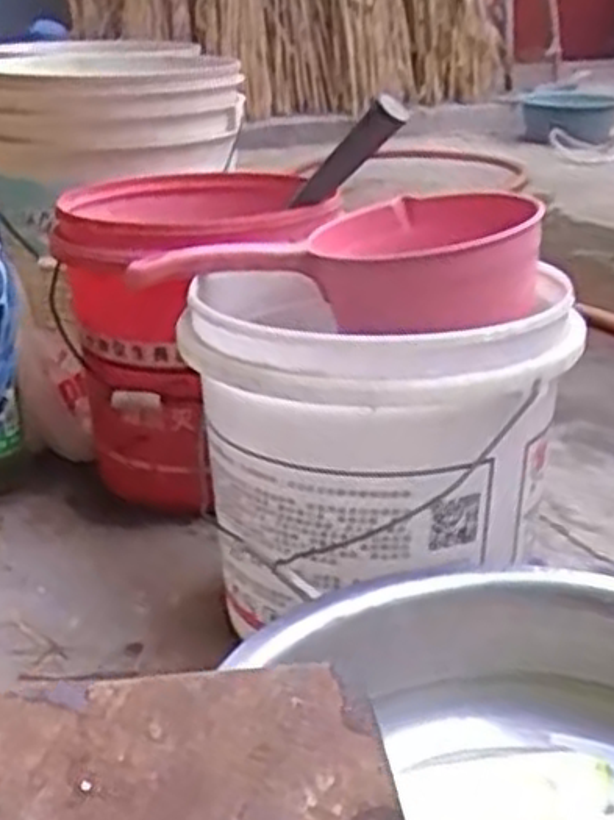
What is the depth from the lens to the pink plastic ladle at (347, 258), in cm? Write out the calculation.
Edge pixels: (130, 283), (539, 252)
Physical span parallel to the image plane ≈ 30.1 cm
Span in the image = √((539 - 130)² + (283 - 252)²) = 410 px
Focal length ≈ 1030 px
Distance = focal length · physical span / span in the image = 1030 · 30.1 / 410 = 75.6 cm
